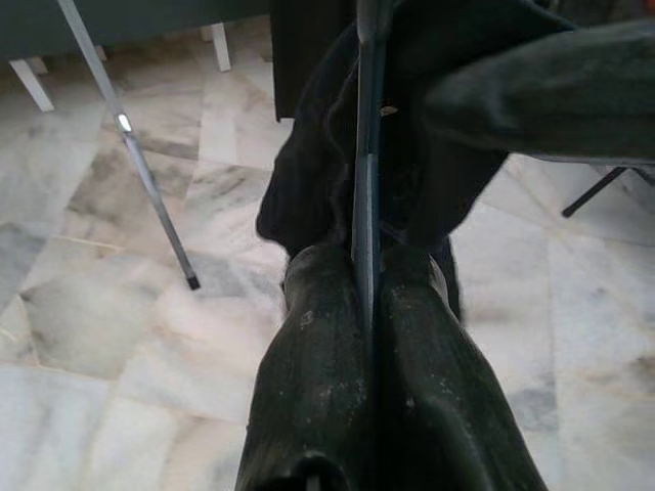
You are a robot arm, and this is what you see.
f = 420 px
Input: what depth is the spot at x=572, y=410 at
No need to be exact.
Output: 84 centimeters
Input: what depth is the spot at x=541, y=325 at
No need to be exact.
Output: 94 centimeters
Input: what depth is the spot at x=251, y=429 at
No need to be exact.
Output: 6 centimeters
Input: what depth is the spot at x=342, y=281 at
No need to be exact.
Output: 8 centimeters
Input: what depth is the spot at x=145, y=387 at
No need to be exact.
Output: 84 centimeters
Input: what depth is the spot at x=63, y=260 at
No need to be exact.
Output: 100 centimeters
